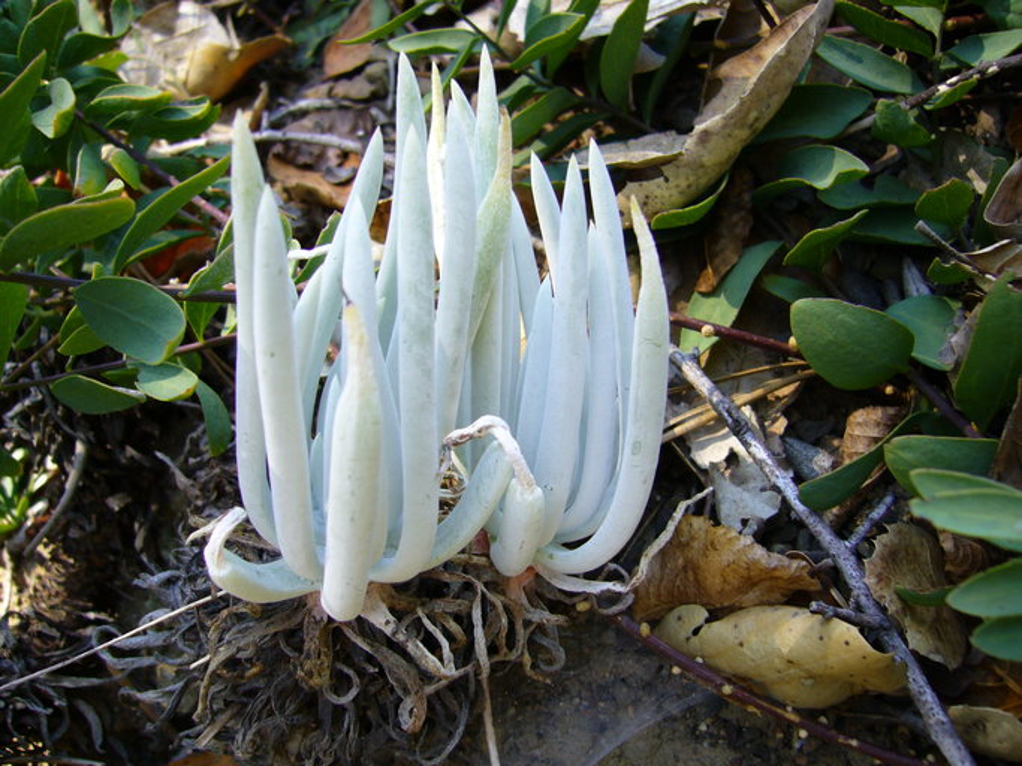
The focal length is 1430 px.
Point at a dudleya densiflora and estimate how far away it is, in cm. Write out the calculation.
Position in the image: (443, 370)
Edge pixels: (322, 603), (591, 145)
Span in pixels = sqrt((591 - 322)**2 + (603 - 145)**2) = 531 px
Real span ~ 11.4 cm
Distance = focal length * real span / span in pixels = 1430 * 11.4 / 531 = 30.7 cm
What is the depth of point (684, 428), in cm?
38.3
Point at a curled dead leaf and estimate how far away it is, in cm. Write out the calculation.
Position in the image: (786, 653)
Edge pixels: (660, 626), (903, 679)
Span in pixels = sqrt((903 - 660)**2 + (679 - 626)**2) = 249 px
Real span ~ 5.9 cm
Distance = focal length * real span / span in pixels = 1430 * 5.9 / 249 = 33.9 cm
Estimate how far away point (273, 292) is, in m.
0.272
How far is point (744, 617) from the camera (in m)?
0.346
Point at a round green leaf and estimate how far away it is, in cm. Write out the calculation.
Position in the image: (813, 171)
Edge pixels: (753, 195), (859, 159)
Span in pixels = sqrt((859 - 753)**2 + (195 - 159)**2) = 112 px
Real span ~ 3.0 cm
Distance = focal length * real span / span in pixels = 1430 * 3.0 / 112 = 38.3 cm
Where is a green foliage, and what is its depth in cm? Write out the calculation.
Position in the image: (850, 341)
Edge pixels: (792, 320), (907, 364)
Span in pixels = sqrt((907 - 792)**2 + (364 - 320)**2) = 123 px
Real span ~ 3.1 cm
Distance = focal length * real span / span in pixels = 1430 * 3.1 / 123 = 36.0 cm
